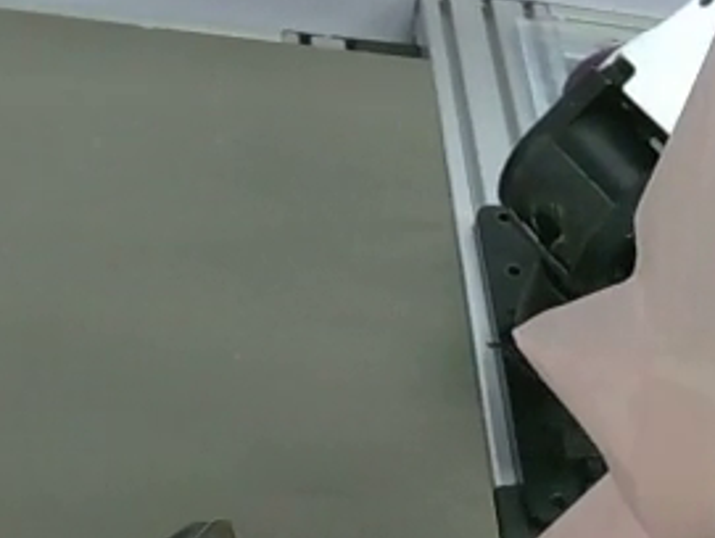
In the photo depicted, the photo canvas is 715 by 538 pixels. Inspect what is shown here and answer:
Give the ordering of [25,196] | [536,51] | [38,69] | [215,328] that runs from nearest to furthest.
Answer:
1. [215,328]
2. [25,196]
3. [38,69]
4. [536,51]

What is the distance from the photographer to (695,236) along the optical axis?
130 mm

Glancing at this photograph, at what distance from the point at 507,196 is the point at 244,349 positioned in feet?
0.485

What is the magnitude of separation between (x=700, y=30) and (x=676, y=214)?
0.302 m

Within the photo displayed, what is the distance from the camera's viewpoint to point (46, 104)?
0.592m

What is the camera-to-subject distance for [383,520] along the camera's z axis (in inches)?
17.32

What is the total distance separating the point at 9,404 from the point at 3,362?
2.4 centimetres

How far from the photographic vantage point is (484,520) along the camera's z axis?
1.466ft

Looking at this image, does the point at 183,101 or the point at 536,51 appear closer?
the point at 183,101

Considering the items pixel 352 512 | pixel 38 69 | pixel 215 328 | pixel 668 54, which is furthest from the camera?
pixel 38 69

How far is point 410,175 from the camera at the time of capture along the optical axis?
59.8cm

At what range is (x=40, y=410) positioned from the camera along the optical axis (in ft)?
1.490

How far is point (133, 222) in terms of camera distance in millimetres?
540

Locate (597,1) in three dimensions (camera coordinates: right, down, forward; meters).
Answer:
(0.170, -0.186, 0.742)

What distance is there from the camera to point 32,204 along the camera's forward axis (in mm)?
538

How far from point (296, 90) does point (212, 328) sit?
192mm

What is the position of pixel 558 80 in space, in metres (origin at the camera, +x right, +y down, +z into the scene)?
(0.131, -0.121, 0.681)

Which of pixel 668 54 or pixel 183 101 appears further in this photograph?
pixel 183 101

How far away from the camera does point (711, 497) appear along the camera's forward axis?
12.7 centimetres

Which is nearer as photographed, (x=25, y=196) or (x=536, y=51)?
(x=25, y=196)

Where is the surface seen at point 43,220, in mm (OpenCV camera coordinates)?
(-153, -22, 532)

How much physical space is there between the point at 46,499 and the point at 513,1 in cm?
48.0

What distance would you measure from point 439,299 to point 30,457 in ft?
0.700
